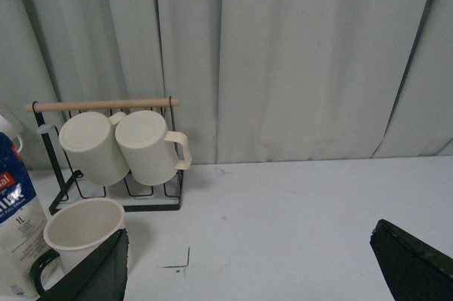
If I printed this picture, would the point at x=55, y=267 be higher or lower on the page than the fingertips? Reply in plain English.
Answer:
The point at x=55, y=267 is lower in the picture.
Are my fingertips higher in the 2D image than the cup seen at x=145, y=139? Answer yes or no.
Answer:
No.
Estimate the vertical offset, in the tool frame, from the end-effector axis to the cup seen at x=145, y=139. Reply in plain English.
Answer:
In the gripper's frame, the vertical correction needed to align with the cup seen at x=145, y=139 is 109 millimeters down.
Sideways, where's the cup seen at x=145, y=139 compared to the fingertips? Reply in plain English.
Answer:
Measured left/right from the fingertips, the cup seen at x=145, y=139 sits 103 millimeters left.
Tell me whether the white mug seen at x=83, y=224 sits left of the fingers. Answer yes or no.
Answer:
Yes
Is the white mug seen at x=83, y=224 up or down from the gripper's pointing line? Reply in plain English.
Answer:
To aim directly at the white mug seen at x=83, y=224, the end effector must shift, in its own frame, down.
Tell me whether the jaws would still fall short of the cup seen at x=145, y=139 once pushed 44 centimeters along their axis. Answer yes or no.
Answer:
No
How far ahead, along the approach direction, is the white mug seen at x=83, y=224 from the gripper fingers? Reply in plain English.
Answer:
To be level with the white mug seen at x=83, y=224, the gripper must still advance 237 millimeters.
